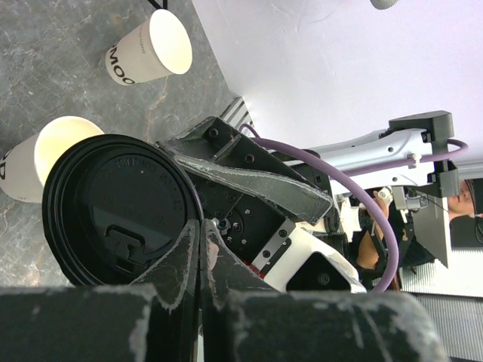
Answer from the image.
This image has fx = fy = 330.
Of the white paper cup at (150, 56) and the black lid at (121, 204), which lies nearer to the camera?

the black lid

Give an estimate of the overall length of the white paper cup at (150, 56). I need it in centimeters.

~12.8 cm

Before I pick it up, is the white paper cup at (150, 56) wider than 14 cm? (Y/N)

N

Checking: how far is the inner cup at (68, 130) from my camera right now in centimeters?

~31.5 cm

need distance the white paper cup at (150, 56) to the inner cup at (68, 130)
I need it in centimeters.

~17.9 cm

